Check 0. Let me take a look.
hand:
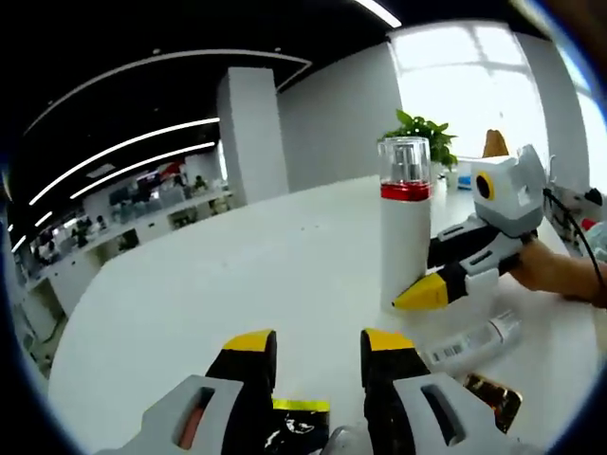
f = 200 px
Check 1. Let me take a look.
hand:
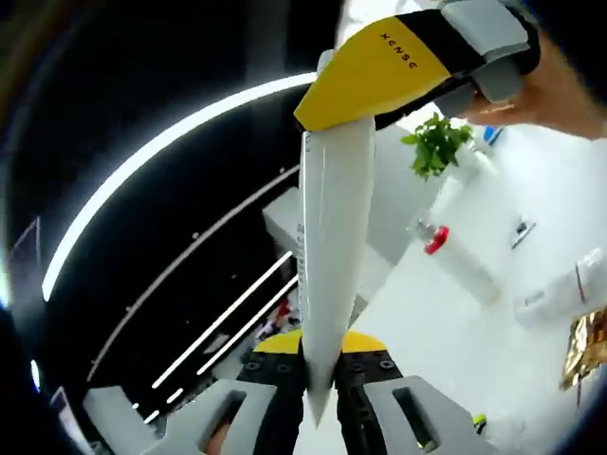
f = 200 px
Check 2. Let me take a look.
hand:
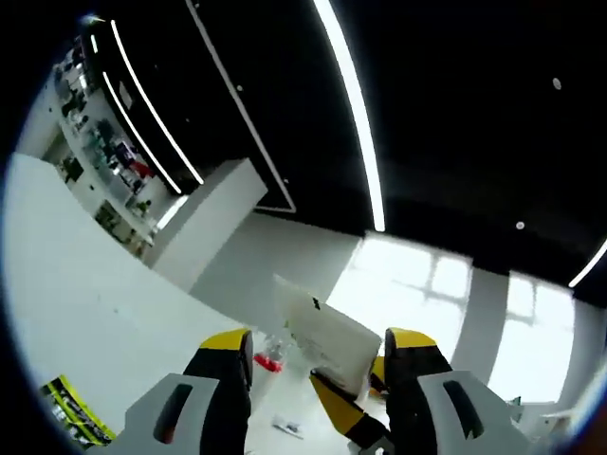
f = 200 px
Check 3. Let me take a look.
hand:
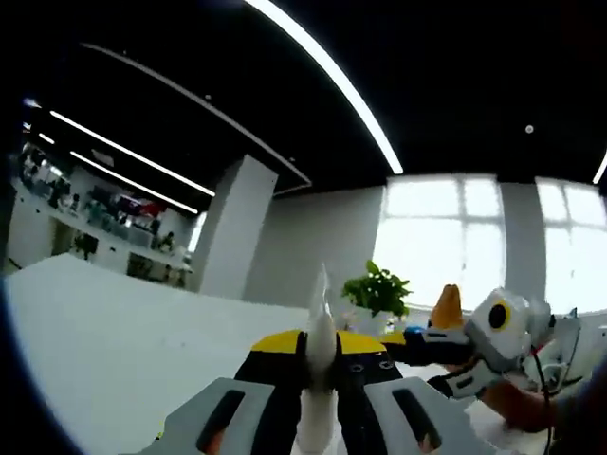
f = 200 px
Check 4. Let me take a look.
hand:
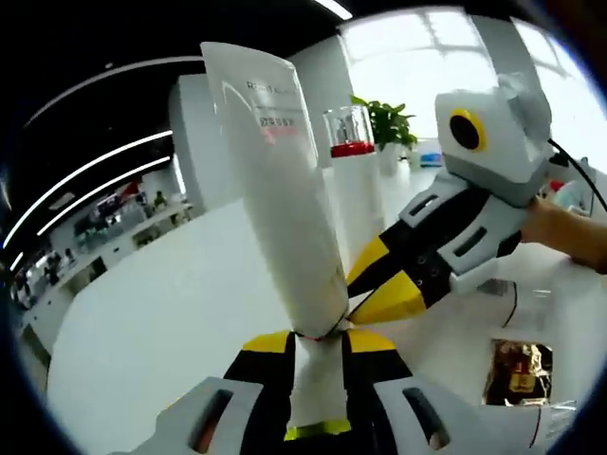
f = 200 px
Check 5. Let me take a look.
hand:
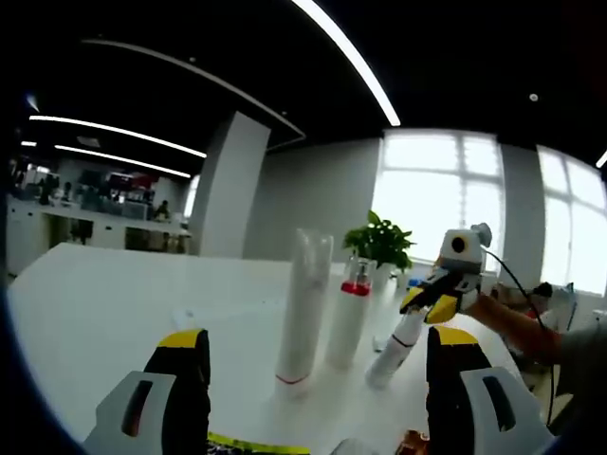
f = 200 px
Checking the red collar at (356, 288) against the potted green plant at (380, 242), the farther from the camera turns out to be the potted green plant.
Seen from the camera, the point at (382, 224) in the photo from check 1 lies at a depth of 325.7 cm.
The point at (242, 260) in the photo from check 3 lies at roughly 268.5 cm from the camera.
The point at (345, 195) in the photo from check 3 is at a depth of 300.0 cm.
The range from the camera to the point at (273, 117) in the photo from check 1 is 215.2 cm.
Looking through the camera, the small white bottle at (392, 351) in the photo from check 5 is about 20.2 cm away.
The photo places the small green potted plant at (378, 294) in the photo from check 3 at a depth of 91.1 cm.
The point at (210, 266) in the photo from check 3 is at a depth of 233.1 cm.
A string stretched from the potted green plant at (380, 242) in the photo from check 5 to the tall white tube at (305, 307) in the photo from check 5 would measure 84.6 cm.
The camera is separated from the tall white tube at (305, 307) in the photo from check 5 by 16.8 cm.
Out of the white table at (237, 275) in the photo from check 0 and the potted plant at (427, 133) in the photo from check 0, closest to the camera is the white table.
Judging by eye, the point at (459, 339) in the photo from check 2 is 160.2 cm from the camera.
